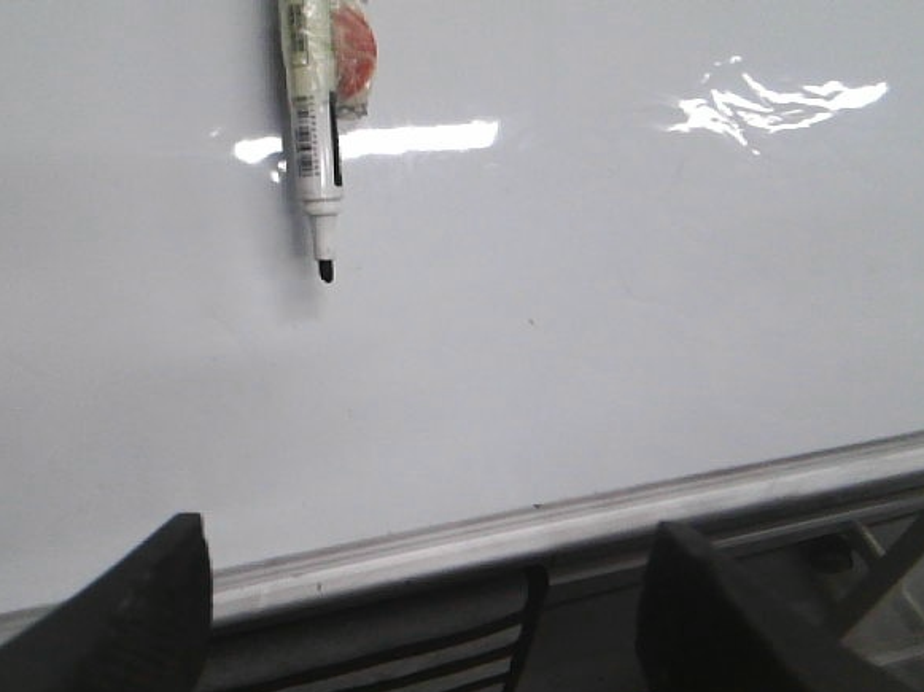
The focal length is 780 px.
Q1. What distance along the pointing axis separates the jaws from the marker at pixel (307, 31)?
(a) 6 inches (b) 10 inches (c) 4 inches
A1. a

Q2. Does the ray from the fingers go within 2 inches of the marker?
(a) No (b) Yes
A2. a

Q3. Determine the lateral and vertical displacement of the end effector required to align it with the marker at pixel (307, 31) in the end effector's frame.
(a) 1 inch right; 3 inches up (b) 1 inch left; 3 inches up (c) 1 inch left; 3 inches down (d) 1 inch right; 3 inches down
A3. b

